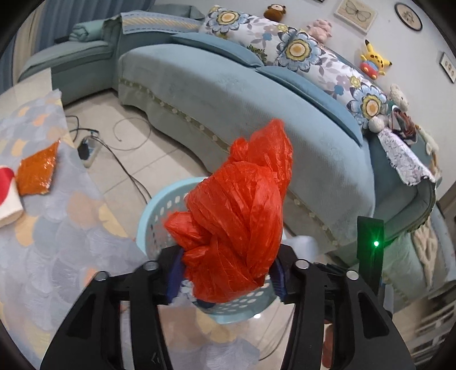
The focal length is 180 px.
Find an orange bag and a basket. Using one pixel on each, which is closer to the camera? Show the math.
Orange bag: at (228, 234), depth ≈ 8.1 cm
Basket: at (152, 238), depth ≈ 27.3 cm
Comparison: 8.1 < 27.3
Answer: orange bag
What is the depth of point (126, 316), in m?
0.11
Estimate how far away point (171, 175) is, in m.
0.73
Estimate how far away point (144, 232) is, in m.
0.23
